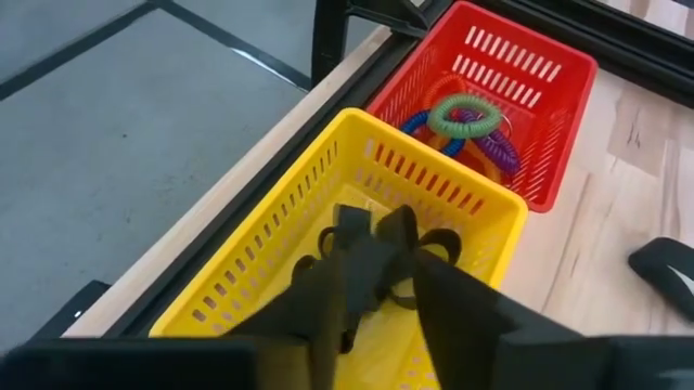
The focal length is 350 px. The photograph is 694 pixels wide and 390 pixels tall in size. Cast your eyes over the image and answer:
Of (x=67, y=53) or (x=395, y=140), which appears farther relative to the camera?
(x=67, y=53)

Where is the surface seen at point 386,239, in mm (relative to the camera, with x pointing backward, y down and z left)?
(-191, 23, -20)

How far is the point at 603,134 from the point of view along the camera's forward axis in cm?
30.0

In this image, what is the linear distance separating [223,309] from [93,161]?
1.168 metres

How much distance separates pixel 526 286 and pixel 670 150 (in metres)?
0.206

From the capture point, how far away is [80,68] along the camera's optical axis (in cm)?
124.7

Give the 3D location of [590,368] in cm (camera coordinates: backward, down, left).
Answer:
(-3.9, 1.9, -2.7)

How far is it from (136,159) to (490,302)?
1.236 m

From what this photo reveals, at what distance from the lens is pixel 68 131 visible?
1112mm

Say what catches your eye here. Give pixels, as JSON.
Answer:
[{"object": "black clips", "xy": [435, 248]}]

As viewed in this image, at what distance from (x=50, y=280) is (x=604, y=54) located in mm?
1218

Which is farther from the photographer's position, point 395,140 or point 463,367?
point 395,140

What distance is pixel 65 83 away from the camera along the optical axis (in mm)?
1206

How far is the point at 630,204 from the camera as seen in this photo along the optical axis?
26.6 cm

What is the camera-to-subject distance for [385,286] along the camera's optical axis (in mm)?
184

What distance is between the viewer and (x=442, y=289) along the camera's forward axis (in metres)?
0.079

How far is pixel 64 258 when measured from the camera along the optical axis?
925mm

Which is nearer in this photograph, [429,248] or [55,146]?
[429,248]
